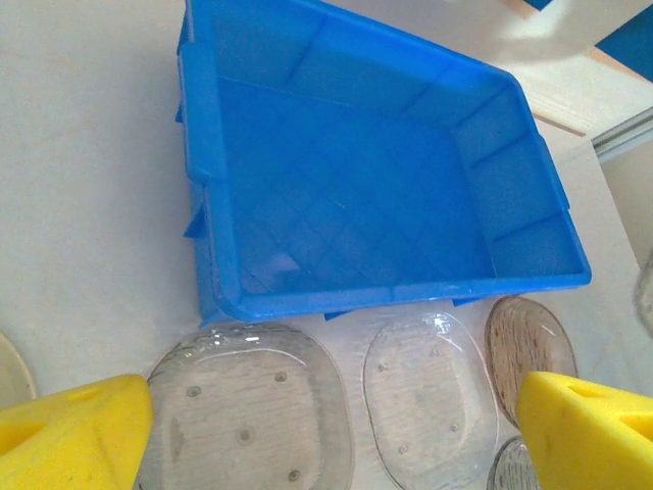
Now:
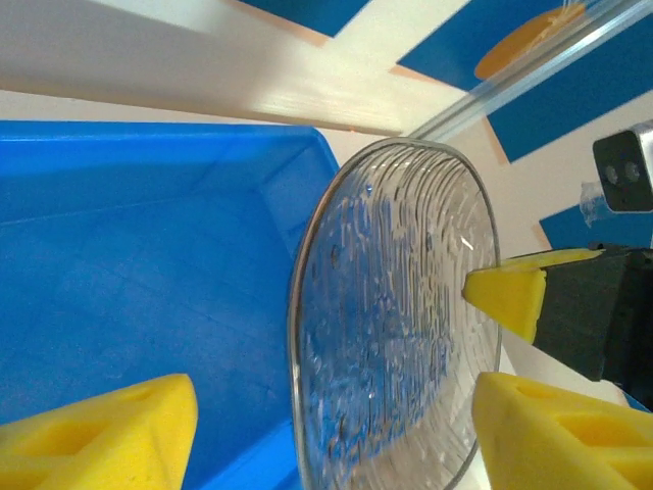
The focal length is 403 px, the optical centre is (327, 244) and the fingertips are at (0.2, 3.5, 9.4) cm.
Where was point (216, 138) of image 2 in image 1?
[442, 57]
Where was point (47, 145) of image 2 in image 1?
[348, 27]
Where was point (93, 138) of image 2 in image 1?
[374, 30]
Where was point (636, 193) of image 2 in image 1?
out of view
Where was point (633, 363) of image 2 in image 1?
out of view
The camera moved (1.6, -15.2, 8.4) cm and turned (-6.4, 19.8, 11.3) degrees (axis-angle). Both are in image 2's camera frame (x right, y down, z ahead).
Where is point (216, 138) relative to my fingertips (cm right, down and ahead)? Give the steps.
Same point in image 1: (442, 57)
Lens distortion: small
Without the rotation = (442, 57) rotated by (6.4, -19.8, -11.3) degrees = (258, -2)
Parallax in y = -2 - 138 = -140 px
Pixels from centre = -2 - 244 = -246 px
Depth = (focal length * move down - pixels from centre * move ahead) / parallax = (403 * (-15.2) - (-246) * 8.4) / (-140) = (-6125.6 - (-2066.4)) / (-140) = -4059.2 / (-140) = 29.0 cm
Right of the camera = (x - centre x) * depth / focal length = (216 - 327) * 29.0 / 403 = -8.0 cm
Down from the camera = (y - centre y) * depth / focal length = (138 - 244) * 29.0 / 403 = -7.6 cm
Offset = (right, down, depth) - fingertips = (-8.0, -7.6, 29.0) - (0.2, 3.5, 9.4) = (-8.2, -11.1, 19.6) cm
Between the fingers? no
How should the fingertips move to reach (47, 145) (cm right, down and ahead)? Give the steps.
Same point in image 1: (348, 27)
Lens distortion: small
Without the rotation = (348, 27) rotated by (6.4, -19.8, -11.3) degrees = (147, -37)
Parallax in y = -37 - 145 = -182 px
Pixels from centre = -37 - 244 = -281 px
Depth = (focal length * move down - pixels from centre * move ahead) / parallax = (403 * (-15.2) - (-281) * 8.4) / (-182) = (-6125.6 - (-2360.4)) / (-182) = -3765.2 / (-182) = 20.7 cm
Right of the camera: about -14.6 cm
Down from the camera: about -5.2 cm
Offset = (right, down, depth) - fingertips = (-14.6, -5.2, 20.7) - (0.2, 3.5, 9.4) = (-14.8, -8.7, 11.3) cm
Between the fingers? no
